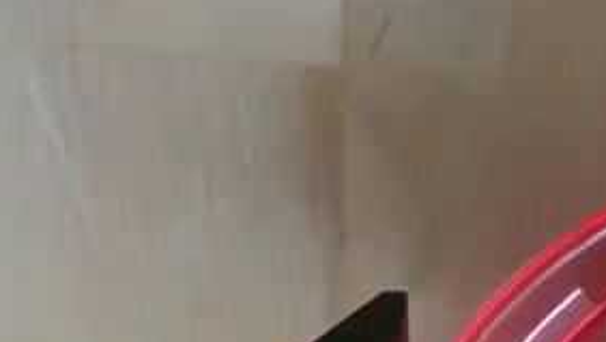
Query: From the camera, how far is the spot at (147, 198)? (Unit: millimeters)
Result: Roughly 127 millimeters from the viewpoint.
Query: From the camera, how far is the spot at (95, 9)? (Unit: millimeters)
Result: Roughly 118 millimeters from the viewpoint.
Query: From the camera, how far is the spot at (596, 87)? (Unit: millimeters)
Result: Roughly 97 millimeters from the viewpoint.
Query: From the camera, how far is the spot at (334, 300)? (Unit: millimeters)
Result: Roughly 122 millimeters from the viewpoint.
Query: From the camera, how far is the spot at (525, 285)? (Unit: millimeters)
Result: Roughly 109 millimeters from the viewpoint.
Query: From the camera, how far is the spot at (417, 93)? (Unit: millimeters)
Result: Roughly 106 millimeters from the viewpoint.
